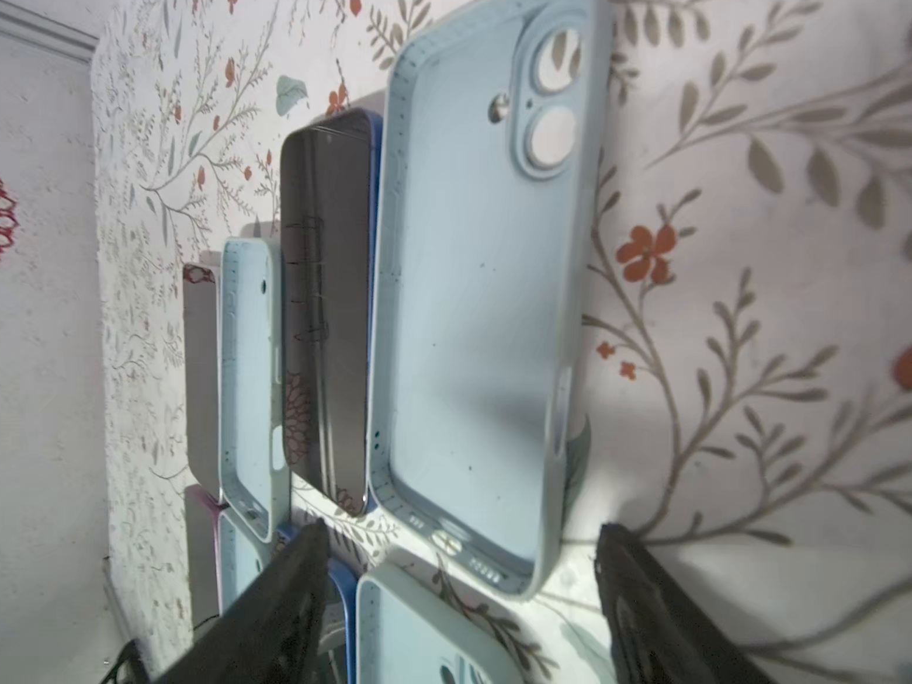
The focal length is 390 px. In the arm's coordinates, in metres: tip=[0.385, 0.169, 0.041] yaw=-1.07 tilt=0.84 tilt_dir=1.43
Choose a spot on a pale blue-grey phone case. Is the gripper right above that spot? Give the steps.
Pale blue-grey phone case: pixel (482, 244)
Where the gripper would land: (521, 507)
Offset right in the image ≈ -0.013 m
Offset up in the image ≈ 0.072 m
Image right, in the arm's axes = (cos(yaw), sin(yaw)) = (cos(-1.07), sin(-1.07)) = (0.480, -0.877)
Image up, in the arm's axes = (-sin(yaw), cos(yaw)) = (0.877, 0.480)
Move = offset right × image right + offset up × image up = -0.013 × (0.480, -0.877) + 0.072 × (0.877, 0.480) = (0.057, 0.046) m
New position = tip + move = (0.385, 0.169) + (0.057, 0.046) = (0.442, 0.215) m
Distance to move = √(0.057² + 0.046²) = 0.073 m
Lined up (within 0.02 m)? 0.073 ≥ 0.02, so no
